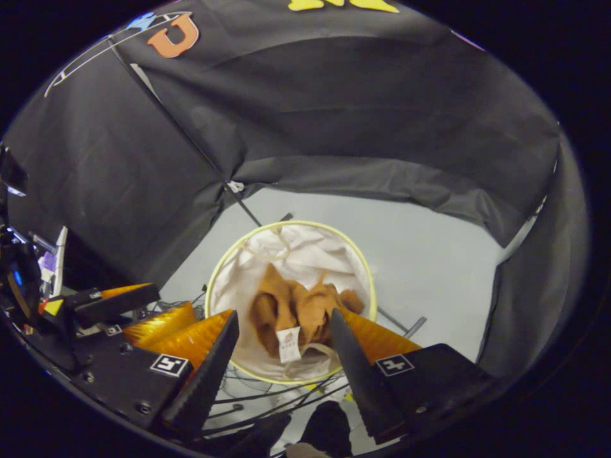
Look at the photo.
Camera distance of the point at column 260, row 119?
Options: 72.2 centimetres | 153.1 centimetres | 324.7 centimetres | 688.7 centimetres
72.2 centimetres
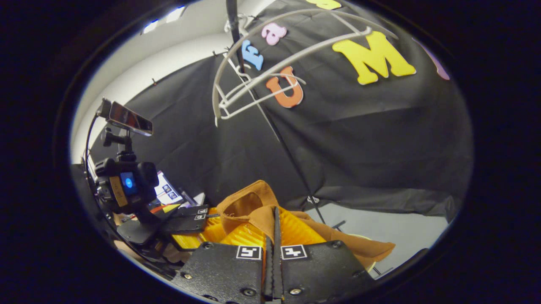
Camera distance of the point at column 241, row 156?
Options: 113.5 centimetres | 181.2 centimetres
113.5 centimetres
